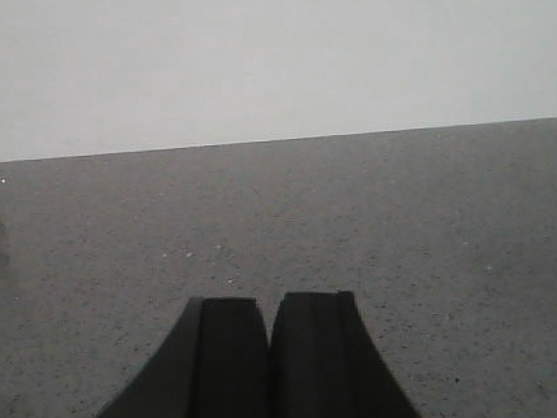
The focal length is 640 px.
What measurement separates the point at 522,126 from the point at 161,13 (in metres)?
0.38

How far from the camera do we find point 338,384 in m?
0.09

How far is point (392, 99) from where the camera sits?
66.9 cm

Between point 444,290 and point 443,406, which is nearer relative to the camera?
point 443,406

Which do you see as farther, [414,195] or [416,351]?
[414,195]

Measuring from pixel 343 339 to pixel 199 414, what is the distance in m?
0.03

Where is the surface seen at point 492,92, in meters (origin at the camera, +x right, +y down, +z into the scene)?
(0.221, -0.120, 0.663)

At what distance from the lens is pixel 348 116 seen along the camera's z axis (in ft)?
2.22

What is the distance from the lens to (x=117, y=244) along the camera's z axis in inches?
18.46

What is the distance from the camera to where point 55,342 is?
353 millimetres

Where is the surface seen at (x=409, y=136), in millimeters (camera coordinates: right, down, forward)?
(133, -73, 650)

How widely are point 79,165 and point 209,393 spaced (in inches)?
23.83

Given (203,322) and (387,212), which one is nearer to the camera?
(203,322)

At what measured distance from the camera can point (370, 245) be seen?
0.43 meters

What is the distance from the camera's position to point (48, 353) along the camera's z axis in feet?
1.12

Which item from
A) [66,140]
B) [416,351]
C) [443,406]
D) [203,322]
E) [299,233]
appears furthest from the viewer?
[66,140]

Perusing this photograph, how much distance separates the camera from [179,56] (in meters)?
0.66

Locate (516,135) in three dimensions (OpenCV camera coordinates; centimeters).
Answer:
(23.0, -7.1, 62.3)

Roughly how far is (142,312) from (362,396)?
11.92 inches

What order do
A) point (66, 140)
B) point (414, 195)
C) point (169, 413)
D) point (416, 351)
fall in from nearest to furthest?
point (169, 413) → point (416, 351) → point (414, 195) → point (66, 140)

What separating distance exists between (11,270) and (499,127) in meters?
0.47

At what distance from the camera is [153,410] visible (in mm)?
81

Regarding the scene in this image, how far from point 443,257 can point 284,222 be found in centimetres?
12.4
